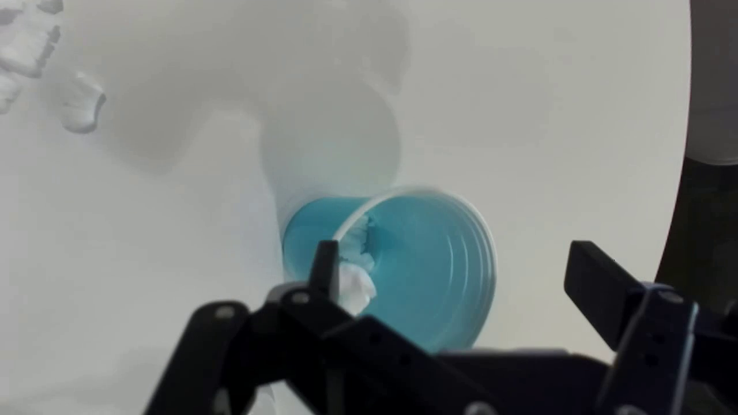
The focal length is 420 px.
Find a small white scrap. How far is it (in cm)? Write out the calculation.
Position in the image: (83, 95)
Opposite edges: (70, 131), (88, 77)
Apparent span = √((88 - 70)² + (131 - 77)²) = 57 px
Actual span ≈ 2.9 cm
Depth = focal length · actual span / apparent span = 420 · 2.9 / 57 = 21.4 cm
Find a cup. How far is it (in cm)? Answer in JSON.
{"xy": [429, 246], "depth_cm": 23.9}
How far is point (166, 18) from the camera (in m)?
0.23
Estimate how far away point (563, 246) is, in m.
0.40
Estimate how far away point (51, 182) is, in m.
0.22
